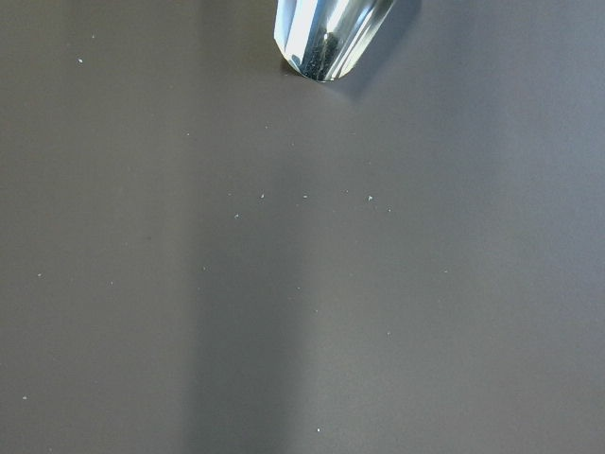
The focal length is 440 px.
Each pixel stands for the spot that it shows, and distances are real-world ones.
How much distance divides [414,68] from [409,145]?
60mm

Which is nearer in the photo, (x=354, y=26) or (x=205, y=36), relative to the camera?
(x=354, y=26)

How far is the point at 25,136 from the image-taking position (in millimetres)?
389

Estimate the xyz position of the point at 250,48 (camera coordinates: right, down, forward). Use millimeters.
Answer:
(-44, -146, 362)

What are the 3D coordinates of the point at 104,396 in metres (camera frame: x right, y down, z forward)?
(-0.172, 0.148, 0.376)

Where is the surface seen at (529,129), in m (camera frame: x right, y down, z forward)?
(0.171, -0.073, 0.331)

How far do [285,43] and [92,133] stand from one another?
18.6 centimetres

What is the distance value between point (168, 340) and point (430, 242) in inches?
9.06

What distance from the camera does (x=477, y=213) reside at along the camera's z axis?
0.336m

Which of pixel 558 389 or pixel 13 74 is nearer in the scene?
pixel 558 389

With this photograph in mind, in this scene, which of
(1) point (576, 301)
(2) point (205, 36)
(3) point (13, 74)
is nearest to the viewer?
(1) point (576, 301)

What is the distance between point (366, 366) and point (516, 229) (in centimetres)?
15.7

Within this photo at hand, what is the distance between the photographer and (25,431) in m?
0.386

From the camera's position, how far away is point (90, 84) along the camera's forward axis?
1.249ft

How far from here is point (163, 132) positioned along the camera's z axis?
1.218ft

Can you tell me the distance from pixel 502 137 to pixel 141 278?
31.3 cm

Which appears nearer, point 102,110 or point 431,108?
point 431,108

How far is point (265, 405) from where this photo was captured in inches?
14.06

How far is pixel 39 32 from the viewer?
38.8 centimetres

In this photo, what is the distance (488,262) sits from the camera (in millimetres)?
334

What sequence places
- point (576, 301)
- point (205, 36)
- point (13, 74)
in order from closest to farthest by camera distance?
point (576, 301) < point (205, 36) < point (13, 74)

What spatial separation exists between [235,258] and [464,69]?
0.235 m

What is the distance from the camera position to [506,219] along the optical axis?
0.333m
